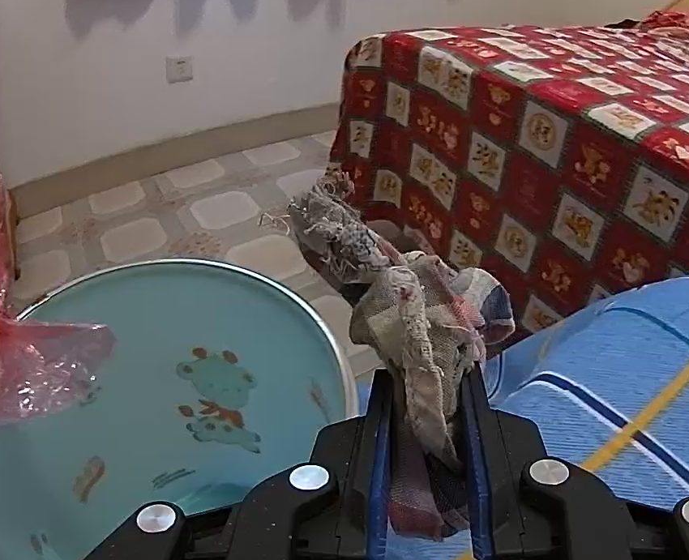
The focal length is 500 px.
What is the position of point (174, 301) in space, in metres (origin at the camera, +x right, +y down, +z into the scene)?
(-0.110, 0.015, 0.310)

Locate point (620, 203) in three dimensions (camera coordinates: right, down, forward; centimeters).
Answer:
(35.4, -9.7, 57.1)

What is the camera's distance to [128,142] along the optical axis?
1.554 m

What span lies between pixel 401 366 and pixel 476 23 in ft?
7.722

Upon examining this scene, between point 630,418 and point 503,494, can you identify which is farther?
point 630,418

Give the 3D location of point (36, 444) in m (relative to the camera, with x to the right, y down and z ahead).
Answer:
(-0.203, 0.106, 0.266)

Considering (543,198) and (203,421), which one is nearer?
(203,421)

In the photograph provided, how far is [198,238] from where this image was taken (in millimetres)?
1353

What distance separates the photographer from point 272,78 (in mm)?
1710

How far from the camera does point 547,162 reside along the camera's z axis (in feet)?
2.150

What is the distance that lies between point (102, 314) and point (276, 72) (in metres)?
1.608

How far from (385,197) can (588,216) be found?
1.700ft

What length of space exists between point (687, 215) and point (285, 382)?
49.7 centimetres

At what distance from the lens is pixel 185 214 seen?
1454 millimetres

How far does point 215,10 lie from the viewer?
1.440 meters

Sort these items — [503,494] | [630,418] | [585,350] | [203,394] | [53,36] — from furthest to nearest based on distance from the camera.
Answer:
[53,36], [203,394], [585,350], [630,418], [503,494]

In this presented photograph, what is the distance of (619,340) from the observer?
225 mm

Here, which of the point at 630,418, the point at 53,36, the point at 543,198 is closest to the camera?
the point at 630,418

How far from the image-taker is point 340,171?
1.117 meters

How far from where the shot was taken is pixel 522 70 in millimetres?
693

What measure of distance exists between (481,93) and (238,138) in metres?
1.227

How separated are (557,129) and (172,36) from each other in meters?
1.311

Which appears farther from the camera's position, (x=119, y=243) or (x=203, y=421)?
(x=119, y=243)
